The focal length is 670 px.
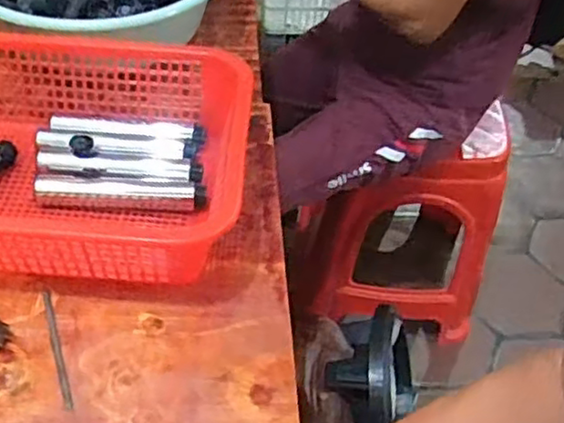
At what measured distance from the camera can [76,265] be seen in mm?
521

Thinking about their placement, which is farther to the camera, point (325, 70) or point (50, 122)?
point (325, 70)

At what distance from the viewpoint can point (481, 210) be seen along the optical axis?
44.10 inches

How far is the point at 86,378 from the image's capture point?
1.587ft

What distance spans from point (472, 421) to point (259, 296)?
0.20 m

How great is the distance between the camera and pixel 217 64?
0.63 m

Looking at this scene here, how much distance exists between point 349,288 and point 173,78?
65.2cm

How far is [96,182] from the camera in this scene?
1.938 ft

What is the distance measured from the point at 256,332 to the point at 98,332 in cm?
12.2

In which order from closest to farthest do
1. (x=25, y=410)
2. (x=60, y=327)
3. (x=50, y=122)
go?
(x=25, y=410) < (x=60, y=327) < (x=50, y=122)

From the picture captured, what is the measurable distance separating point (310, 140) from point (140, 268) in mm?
465

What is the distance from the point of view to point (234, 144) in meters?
0.53

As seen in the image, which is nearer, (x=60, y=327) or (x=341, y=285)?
(x=60, y=327)

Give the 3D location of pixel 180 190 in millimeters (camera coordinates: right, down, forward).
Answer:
(-90, -19, 592)

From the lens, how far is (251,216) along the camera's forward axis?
1.952 ft

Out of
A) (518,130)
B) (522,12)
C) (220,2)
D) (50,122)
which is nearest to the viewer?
(50,122)

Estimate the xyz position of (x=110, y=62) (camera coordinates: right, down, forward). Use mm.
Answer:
(-160, -139, 628)

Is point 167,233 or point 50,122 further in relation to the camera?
point 50,122

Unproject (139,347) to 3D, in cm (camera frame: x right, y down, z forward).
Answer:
(-10.9, 10.4, 50.2)

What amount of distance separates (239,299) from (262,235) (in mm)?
70

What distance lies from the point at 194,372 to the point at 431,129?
0.58 metres

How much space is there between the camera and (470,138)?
1.05m

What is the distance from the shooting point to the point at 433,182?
1.07 metres
